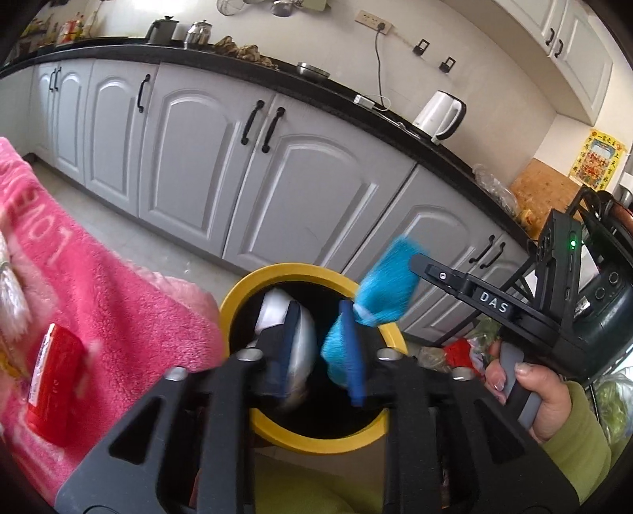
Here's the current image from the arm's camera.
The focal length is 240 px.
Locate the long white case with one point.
Not found.
